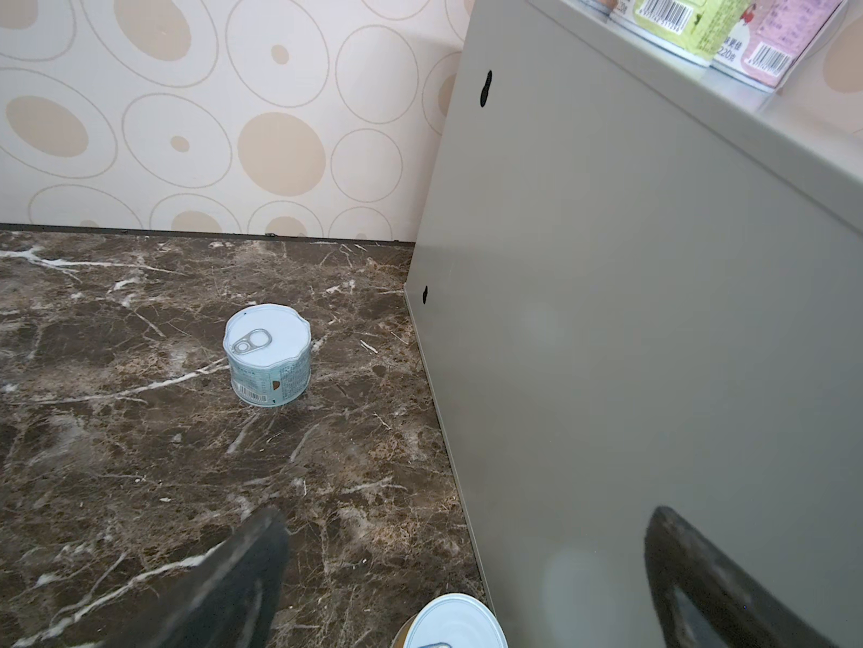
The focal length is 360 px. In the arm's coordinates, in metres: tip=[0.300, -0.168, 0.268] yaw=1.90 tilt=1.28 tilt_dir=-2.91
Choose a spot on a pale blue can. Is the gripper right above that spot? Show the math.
Pale blue can: at (268, 353)
Going straight down, the gripper lands: below the image
Error right in the image: about -0.123 m
Error up in the image: about 0.192 m
Image right, in the arm's axes = (cos(yaw), sin(yaw)) = (cos(1.90), sin(1.90)) = (-0.323, 0.946)
Image up, in the arm's axes = (-sin(yaw), cos(yaw)) = (-0.946, -0.323)
Move = error right * image right + error up * image up = -0.123 * (-0.323, 0.946) + 0.192 * (-0.946, -0.323) = (-0.142, -0.178) m
New position = tip + move = (0.300, -0.168) + (-0.142, -0.178) = (0.158, -0.346) m
Distance to move = sqrt((-0.142)^2 + (-0.178)^2) = 0.228 m
Lined up (within 0.02 m)? 0.228 >= 0.02, so no
